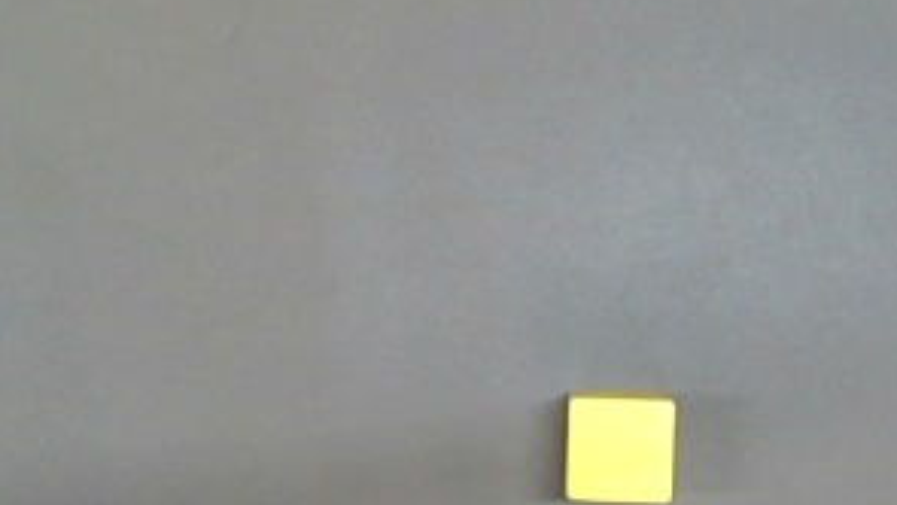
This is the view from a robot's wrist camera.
- Can I get the width of the small square? Reply in plain English.
- The small square: about 5.0 cm.
